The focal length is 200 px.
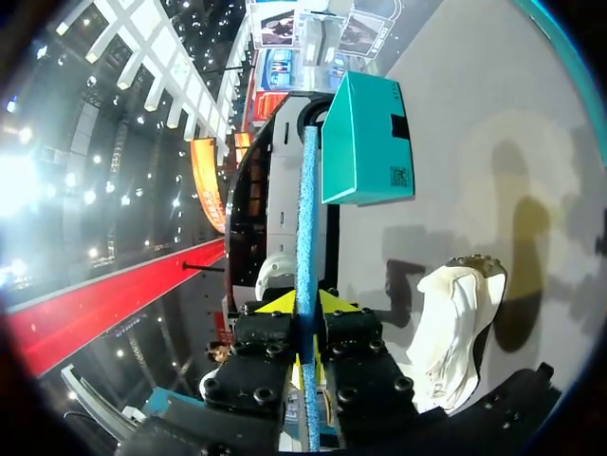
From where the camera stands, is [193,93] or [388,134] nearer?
[388,134]

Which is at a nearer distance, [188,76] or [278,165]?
[278,165]

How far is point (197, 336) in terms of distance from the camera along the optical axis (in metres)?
5.29

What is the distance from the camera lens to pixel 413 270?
38.3 cm

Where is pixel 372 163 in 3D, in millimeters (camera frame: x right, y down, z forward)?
(127, -109, 375)

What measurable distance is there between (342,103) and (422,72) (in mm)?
273

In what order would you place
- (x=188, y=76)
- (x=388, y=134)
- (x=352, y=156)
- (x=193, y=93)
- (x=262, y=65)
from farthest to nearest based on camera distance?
(x=262, y=65), (x=193, y=93), (x=188, y=76), (x=352, y=156), (x=388, y=134)

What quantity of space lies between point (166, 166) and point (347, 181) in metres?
6.27

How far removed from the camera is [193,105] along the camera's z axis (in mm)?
5327

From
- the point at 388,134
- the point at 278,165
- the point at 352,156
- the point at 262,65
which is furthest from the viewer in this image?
the point at 262,65

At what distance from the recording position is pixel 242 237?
2.67 metres

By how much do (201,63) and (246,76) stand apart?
6.154 feet

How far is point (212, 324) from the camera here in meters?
5.51

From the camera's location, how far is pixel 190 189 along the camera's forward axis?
19.454ft

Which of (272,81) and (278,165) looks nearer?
(278,165)

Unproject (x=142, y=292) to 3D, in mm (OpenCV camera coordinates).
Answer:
(-4630, 2044, 3945)

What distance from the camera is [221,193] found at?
5.89 metres

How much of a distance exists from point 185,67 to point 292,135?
561.2cm

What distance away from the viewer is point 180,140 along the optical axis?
5.25 metres

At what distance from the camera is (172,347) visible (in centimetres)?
450.9

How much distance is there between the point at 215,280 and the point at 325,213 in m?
4.85

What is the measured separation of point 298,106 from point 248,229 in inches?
75.44

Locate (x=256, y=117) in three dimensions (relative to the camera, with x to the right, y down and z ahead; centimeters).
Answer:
(-171.8, -339.9, 598.0)
